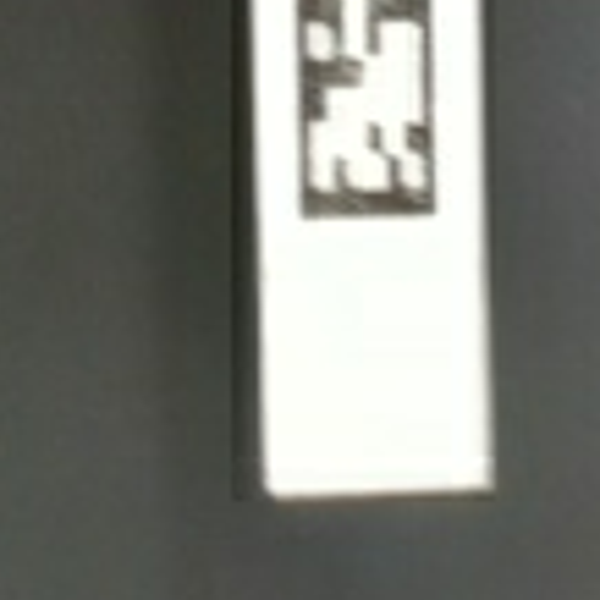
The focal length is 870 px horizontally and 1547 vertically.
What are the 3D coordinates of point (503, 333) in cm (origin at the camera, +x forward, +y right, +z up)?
(15.0, 3.6, -0.3)

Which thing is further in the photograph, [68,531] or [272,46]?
[68,531]

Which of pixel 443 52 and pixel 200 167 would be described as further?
pixel 200 167

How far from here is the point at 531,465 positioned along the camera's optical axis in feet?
0.49

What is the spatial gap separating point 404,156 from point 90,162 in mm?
61

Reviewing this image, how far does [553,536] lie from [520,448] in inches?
0.41

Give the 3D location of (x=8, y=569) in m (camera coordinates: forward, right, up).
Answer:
(0.156, -0.050, -0.026)

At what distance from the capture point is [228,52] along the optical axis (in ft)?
0.50

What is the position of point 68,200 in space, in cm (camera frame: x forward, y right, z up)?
(15.4, -4.0, 1.0)

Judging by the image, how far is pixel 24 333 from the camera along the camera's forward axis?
0.15 meters

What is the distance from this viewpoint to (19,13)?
0.15m

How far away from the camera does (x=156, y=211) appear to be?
0.15m

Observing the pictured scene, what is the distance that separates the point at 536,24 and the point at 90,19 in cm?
7.7

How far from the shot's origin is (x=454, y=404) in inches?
4.67

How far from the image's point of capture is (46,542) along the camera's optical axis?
0.16 m

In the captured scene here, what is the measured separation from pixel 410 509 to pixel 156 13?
6.5 cm

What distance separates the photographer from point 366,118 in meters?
0.12

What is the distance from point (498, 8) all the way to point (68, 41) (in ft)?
0.24

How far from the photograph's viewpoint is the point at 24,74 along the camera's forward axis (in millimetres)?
154

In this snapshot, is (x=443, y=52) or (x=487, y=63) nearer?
(x=443, y=52)
